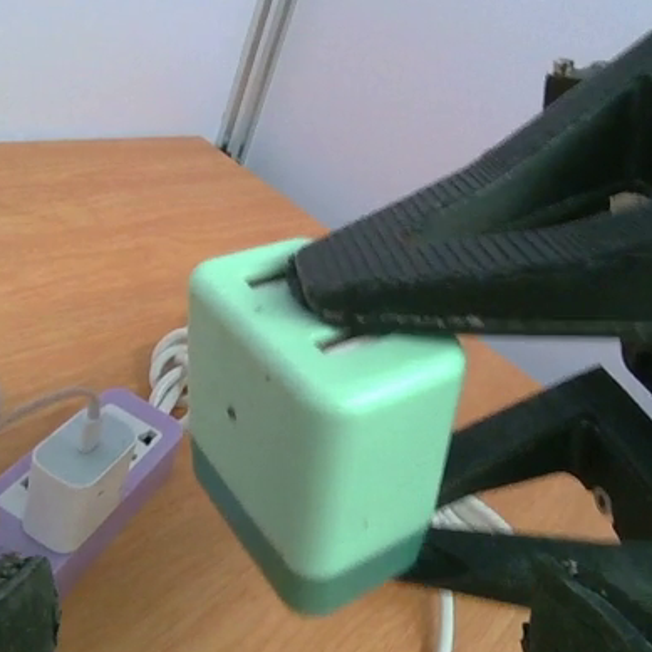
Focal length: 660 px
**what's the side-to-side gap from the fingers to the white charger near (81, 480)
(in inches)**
3.1 in to the left.

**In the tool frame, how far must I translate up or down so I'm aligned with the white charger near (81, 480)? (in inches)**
2.9 in down.

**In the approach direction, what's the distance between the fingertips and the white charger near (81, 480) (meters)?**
~0.127 m.

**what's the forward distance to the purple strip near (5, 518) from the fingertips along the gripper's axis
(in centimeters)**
~14.0 cm.

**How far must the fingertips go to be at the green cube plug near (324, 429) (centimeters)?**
~3.1 cm.

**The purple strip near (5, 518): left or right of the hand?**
Left.

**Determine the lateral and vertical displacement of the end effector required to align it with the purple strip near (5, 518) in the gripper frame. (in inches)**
4.6 in to the left and 4.0 in down.

